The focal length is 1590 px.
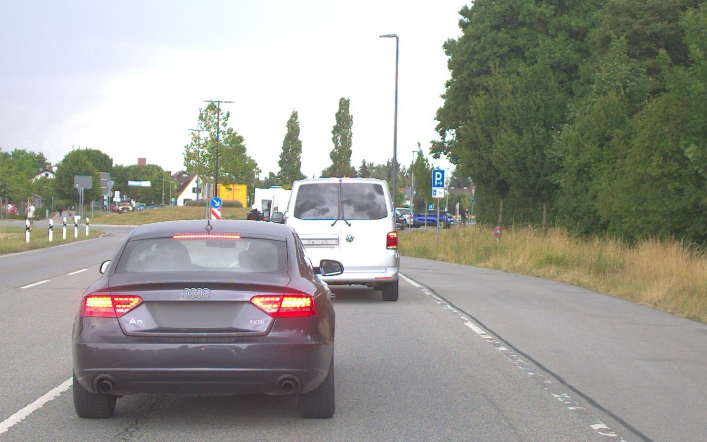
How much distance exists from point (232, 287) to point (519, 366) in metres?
5.64

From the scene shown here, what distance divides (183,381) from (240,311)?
0.58 metres

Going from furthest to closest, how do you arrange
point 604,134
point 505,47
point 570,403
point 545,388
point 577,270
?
point 505,47 > point 604,134 > point 577,270 > point 545,388 > point 570,403

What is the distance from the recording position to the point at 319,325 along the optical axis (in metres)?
10.4

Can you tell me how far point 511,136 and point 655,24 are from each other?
29.4ft

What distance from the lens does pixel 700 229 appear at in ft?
127

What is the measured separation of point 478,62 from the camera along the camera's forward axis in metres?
79.7

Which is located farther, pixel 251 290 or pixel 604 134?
pixel 604 134

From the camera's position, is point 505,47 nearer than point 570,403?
No

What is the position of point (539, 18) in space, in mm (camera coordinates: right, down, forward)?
(9123, -9880, 77875)

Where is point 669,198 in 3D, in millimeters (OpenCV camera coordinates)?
(7915, -547, 39806)

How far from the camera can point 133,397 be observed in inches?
410

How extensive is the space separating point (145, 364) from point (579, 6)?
71770 mm

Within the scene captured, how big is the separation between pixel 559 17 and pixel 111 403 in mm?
68566

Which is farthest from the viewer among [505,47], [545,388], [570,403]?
[505,47]

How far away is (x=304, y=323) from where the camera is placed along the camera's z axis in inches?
406

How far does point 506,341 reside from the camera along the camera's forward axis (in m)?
18.1

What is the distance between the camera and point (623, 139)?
5130cm

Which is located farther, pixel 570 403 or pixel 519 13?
pixel 519 13

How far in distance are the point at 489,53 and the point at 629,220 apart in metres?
37.7

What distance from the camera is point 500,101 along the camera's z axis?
215ft

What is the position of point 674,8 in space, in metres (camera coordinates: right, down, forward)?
(11.84, -7.78, 58.59)

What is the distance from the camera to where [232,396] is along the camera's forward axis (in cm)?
1019
